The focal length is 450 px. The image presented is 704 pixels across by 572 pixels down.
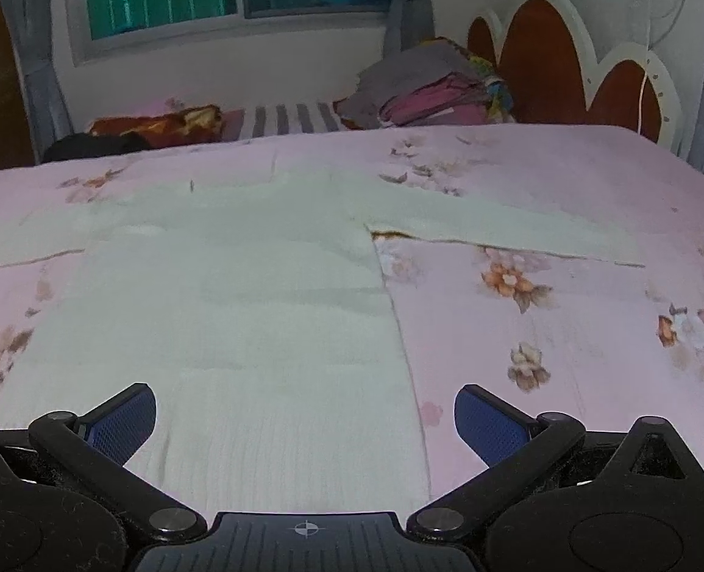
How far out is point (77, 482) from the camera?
6.2 cm

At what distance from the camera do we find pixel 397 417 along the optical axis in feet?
1.07

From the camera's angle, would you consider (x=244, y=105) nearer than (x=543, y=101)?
No

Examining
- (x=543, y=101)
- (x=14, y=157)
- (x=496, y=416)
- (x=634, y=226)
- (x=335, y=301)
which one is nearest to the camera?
(x=496, y=416)

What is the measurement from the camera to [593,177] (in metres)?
0.70

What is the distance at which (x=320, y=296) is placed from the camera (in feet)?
1.45

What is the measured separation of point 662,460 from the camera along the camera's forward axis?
7.0 cm

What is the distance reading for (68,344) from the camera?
37.3 centimetres

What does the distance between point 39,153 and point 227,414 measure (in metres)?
2.21

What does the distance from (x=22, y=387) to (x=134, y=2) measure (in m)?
2.15

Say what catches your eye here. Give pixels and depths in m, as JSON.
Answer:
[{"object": "bed", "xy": [581, 345], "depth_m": 0.385}]

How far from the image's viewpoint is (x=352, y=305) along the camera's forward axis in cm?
43.2

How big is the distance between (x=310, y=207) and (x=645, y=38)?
1132 millimetres

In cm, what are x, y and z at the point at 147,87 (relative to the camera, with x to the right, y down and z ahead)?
(-98.7, -97.9, 190.6)

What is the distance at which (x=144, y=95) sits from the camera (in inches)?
75.83

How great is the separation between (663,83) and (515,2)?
0.88 meters

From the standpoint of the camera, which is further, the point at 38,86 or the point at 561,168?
the point at 38,86

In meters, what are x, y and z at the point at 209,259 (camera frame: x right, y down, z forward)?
(-0.160, -0.030, 0.494)
